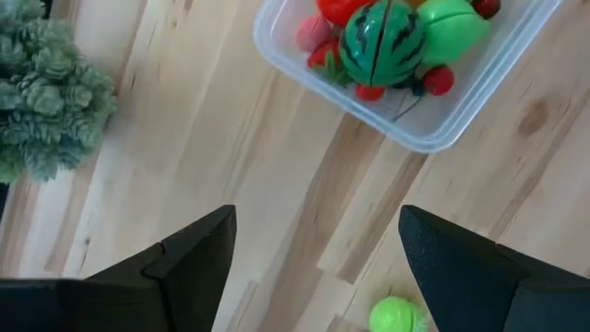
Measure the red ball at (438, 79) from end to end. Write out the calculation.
Actual size ≈ 2.2 cm
Endpoints: (432, 69), (447, 92)
Size in the image = √((447 - 432)² + (92 - 69)²) = 27 px
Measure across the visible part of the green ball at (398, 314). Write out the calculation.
Actual size ≈ 5.1 cm
Endpoints: (371, 314), (422, 314)
Size in the image = 422 - 371 = 51 px
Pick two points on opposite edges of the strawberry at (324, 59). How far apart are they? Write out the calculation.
Actual size ≈ 3.1 cm
Endpoints: (320, 46), (332, 82)
Size in the image = √((332 - 320)² + (82 - 46)²) = 38 px
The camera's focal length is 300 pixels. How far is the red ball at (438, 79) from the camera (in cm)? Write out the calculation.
Depth = focal length × actual size / size in the image = 300 × 2.2 / 27 = 24.4 cm
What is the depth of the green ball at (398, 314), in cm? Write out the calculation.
Depth = focal length × actual size / size in the image = 300 × 5.1 / 51 = 30.0 cm
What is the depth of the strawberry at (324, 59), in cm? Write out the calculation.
Depth = focal length × actual size / size in the image = 300 × 3.1 / 38 = 24.5 cm
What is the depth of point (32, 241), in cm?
36.3
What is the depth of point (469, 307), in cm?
7.1
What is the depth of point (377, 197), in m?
0.30
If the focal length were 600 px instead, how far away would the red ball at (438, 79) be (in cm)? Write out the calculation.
Depth = focal length × actual size / size in the image = 600 × 2.2 / 27 = 48.9 cm
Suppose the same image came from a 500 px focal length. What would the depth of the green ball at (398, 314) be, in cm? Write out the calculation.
Depth = focal length × actual size / size in the image = 500 × 5.1 / 51 = 50.0 cm
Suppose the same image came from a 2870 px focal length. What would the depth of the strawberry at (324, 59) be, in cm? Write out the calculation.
Depth = focal length × actual size / size in the image = 2870 × 3.1 / 38 = 234.1 cm
